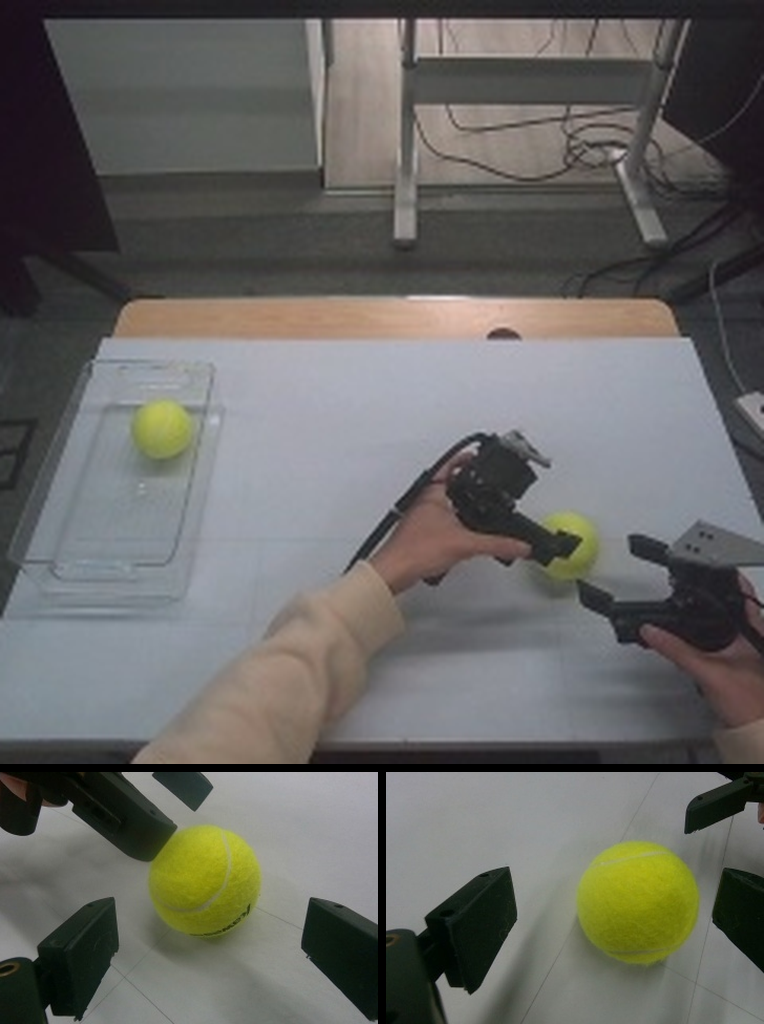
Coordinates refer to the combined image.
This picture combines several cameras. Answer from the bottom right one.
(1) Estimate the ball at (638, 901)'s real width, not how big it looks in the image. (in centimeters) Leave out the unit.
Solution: 6.1
